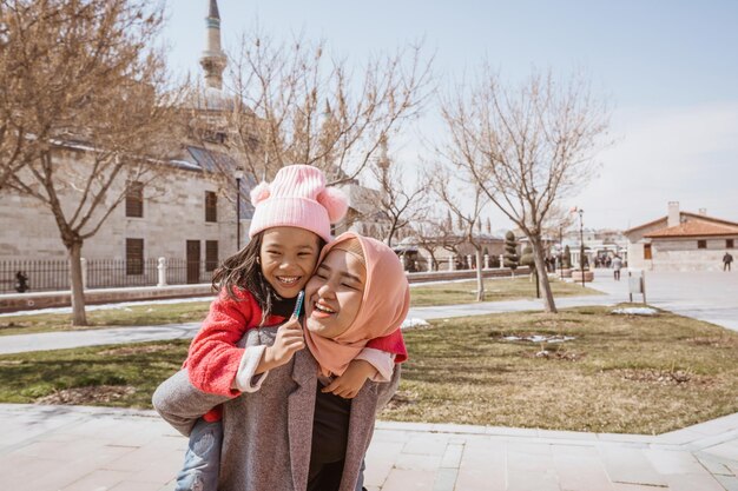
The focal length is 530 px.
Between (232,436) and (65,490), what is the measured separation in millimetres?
2863

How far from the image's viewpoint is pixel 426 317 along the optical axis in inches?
611

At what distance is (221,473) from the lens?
5.63 feet

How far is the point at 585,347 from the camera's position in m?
9.92

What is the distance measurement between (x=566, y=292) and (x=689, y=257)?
32.2 m

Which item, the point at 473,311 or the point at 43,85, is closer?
the point at 43,85

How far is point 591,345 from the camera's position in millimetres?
10188

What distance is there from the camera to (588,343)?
1047 centimetres

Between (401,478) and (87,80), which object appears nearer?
(401,478)

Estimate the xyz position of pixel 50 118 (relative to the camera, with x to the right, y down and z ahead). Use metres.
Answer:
(-5.15, -2.06, 8.60)

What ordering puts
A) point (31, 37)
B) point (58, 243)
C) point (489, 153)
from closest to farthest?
1. point (31, 37)
2. point (489, 153)
3. point (58, 243)

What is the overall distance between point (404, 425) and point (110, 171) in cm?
2780

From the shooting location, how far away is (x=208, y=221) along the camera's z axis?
35.2 metres

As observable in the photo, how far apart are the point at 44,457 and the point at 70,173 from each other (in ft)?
64.3

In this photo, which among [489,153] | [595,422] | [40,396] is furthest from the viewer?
[489,153]

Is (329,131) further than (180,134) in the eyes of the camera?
No

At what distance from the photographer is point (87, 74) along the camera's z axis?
9062mm

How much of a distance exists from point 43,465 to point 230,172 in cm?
1468

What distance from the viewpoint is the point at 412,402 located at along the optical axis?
625 cm

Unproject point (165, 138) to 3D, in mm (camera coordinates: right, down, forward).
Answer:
(-6238, -3291, 16344)

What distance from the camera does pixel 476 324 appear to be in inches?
540

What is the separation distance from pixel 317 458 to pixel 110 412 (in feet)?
16.0

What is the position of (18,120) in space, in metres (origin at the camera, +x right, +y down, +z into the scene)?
(-5.70, -2.03, 8.66)
